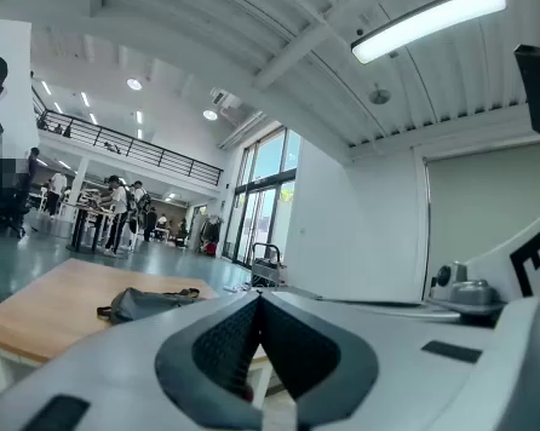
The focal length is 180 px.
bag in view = 1
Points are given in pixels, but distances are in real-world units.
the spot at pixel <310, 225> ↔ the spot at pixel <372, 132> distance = 6.4 ft
